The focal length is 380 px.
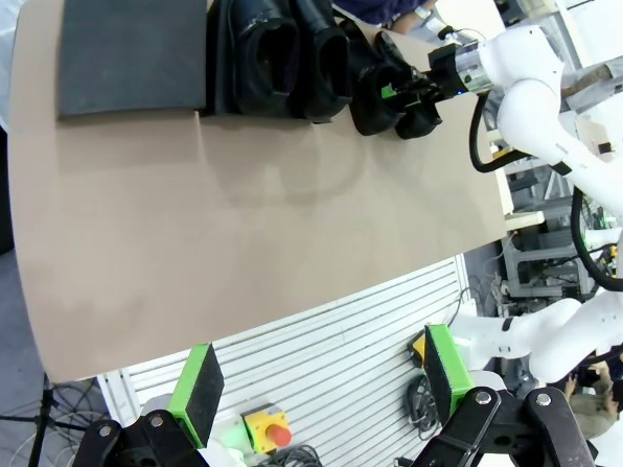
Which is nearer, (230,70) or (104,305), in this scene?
(104,305)

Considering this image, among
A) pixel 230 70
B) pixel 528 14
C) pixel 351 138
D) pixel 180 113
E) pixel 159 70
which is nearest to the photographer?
pixel 159 70

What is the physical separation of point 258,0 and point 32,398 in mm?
1452

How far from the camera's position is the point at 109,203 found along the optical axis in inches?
18.95

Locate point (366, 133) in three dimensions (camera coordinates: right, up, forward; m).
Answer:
(0.112, 0.206, 0.756)

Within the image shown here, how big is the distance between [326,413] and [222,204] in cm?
54.1

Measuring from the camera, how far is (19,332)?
104.7 centimetres

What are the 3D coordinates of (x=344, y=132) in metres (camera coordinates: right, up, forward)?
(0.065, 0.202, 0.736)

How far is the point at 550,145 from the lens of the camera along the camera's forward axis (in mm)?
484

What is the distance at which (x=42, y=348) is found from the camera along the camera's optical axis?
0.404 metres

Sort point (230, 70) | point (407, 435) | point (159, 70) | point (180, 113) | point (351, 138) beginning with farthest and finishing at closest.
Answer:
point (407, 435) > point (351, 138) > point (180, 113) > point (230, 70) > point (159, 70)

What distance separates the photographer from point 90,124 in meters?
0.470

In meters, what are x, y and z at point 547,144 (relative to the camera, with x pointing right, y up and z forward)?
(0.356, 0.135, 0.486)

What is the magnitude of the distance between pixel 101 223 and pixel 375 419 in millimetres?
790

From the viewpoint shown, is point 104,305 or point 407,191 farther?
point 407,191

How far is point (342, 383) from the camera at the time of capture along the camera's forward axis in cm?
83.9

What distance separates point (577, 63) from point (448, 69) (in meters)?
4.060

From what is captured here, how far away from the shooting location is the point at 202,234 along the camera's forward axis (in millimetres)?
558

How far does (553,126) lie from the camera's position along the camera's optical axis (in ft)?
1.568

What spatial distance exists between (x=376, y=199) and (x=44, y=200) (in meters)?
0.604

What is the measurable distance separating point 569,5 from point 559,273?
3285 millimetres

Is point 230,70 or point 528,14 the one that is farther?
point 528,14

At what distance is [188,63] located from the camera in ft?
1.588
